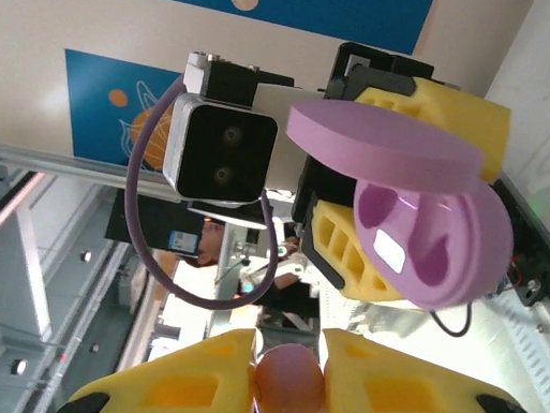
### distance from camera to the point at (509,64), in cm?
64.5

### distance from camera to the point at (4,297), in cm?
409.0

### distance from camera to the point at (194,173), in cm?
17.4

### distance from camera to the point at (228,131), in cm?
17.3

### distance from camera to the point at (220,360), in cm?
7.5

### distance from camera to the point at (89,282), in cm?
505.1

